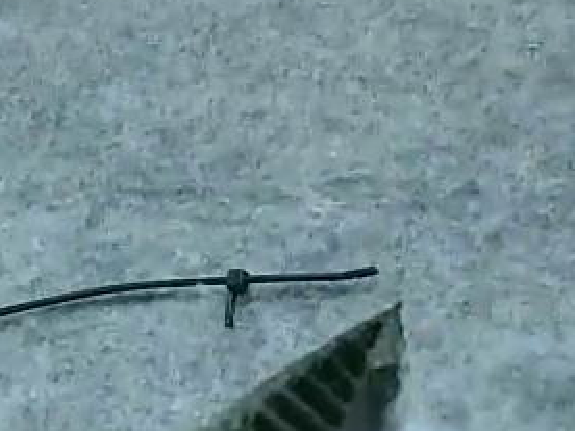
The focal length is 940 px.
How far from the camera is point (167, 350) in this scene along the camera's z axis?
0.771ft

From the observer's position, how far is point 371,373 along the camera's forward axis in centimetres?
12.6

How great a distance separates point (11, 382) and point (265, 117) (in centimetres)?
9.1

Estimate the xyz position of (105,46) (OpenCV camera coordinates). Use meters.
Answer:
(-0.050, -0.047, 0.273)

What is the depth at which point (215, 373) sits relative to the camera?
0.229 m

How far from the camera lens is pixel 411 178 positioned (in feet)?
0.746

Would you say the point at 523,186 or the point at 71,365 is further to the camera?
the point at 71,365

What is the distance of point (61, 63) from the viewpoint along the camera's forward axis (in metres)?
0.277

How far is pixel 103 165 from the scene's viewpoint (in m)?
0.260

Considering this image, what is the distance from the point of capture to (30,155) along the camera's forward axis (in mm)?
269

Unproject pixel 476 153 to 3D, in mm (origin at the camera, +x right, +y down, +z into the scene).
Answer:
(45, -15, 223)

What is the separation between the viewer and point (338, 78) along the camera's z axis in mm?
244

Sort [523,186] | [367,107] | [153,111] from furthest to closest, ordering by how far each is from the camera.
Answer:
[153,111], [367,107], [523,186]

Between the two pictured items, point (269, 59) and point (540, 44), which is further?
point (269, 59)

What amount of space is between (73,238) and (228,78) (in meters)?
0.058

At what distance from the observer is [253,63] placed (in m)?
0.255

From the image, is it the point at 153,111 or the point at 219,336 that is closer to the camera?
the point at 219,336

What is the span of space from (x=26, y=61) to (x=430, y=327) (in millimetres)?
144

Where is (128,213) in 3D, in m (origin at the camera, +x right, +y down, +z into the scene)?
(-0.041, -0.001, 0.252)

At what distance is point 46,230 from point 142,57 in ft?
0.175

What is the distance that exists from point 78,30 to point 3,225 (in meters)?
0.059

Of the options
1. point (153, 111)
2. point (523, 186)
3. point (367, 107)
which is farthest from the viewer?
point (153, 111)

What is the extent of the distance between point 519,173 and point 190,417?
0.316 ft
